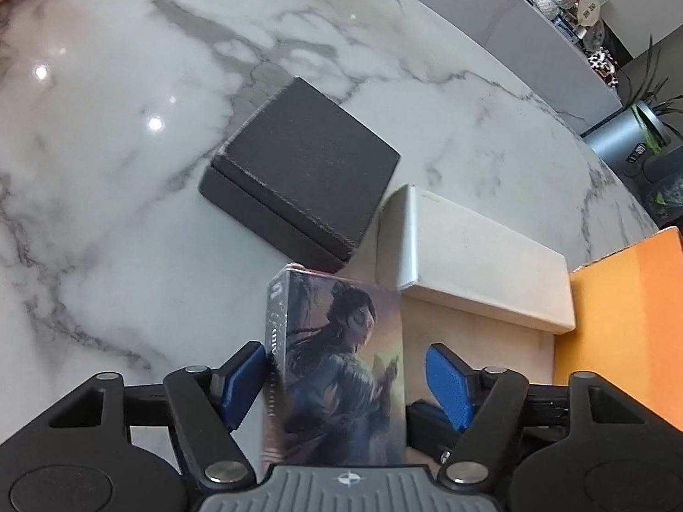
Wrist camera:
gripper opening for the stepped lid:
7.0 cm
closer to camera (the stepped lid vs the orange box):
the stepped lid
